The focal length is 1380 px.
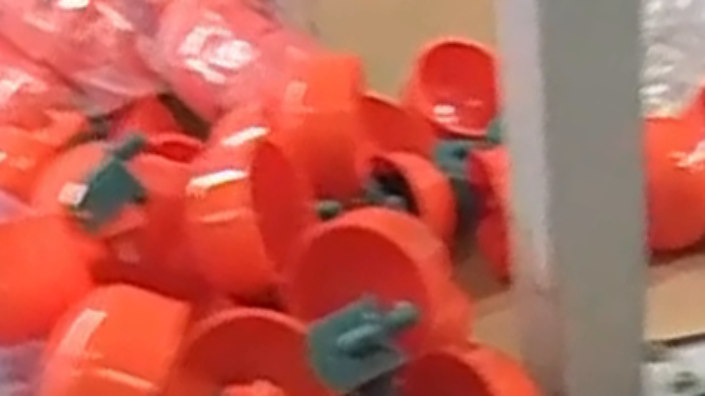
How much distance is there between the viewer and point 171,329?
53.0cm

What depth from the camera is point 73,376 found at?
1.662 ft

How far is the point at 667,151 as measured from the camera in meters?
0.66

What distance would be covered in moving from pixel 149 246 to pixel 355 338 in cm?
9.5

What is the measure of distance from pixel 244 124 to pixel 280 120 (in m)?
0.03

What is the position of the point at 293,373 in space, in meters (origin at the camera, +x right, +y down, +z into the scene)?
(-0.022, 0.065, 0.518)

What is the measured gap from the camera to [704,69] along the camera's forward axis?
0.73m

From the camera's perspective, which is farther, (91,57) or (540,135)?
(91,57)

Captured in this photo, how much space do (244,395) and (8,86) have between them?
0.33 m

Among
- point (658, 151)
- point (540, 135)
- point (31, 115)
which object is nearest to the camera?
point (540, 135)

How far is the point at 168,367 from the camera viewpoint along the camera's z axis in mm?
532

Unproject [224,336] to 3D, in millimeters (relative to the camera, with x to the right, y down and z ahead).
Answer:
(-48, 52, 525)

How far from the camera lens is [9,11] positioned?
79.9 cm

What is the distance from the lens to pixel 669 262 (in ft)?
2.19

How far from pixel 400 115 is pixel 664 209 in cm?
15.7

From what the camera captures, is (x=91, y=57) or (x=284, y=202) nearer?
(x=284, y=202)

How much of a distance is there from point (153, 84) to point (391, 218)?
0.908ft

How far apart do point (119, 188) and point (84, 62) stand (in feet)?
0.84

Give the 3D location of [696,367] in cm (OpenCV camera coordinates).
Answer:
(15.4, 7.6, 60.7)

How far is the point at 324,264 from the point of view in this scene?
53.3cm

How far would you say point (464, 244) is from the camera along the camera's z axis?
0.71 m

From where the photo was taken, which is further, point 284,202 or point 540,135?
point 284,202

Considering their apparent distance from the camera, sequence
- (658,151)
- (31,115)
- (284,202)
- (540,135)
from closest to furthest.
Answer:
(540,135), (284,202), (658,151), (31,115)
